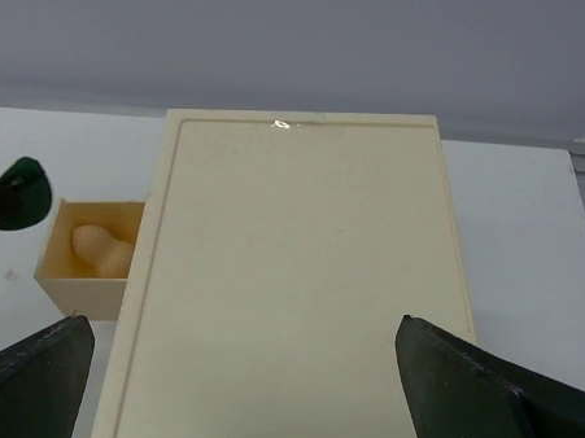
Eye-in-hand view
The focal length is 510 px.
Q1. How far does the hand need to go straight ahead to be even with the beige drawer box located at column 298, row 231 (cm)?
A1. around 10.8cm

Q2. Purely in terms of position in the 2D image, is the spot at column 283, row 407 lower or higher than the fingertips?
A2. lower

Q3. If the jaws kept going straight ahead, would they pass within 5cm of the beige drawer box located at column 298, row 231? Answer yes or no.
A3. no

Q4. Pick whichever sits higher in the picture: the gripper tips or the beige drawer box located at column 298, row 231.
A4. the beige drawer box located at column 298, row 231

